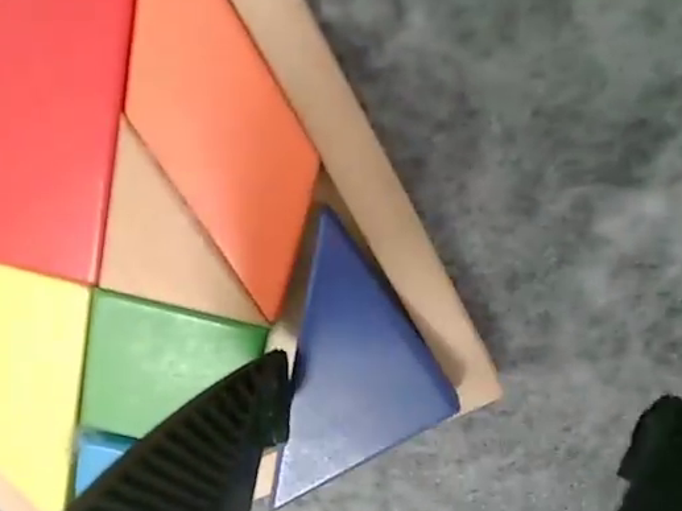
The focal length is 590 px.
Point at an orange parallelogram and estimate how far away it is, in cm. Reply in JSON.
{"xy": [215, 132], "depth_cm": 10.8}
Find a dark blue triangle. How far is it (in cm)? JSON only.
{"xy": [354, 357], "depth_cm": 11.6}
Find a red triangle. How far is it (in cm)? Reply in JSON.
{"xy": [17, 106], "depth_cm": 10.7}
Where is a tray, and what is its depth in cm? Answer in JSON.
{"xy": [347, 126], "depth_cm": 10.7}
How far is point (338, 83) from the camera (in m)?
0.10
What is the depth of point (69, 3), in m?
0.10
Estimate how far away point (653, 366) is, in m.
0.13
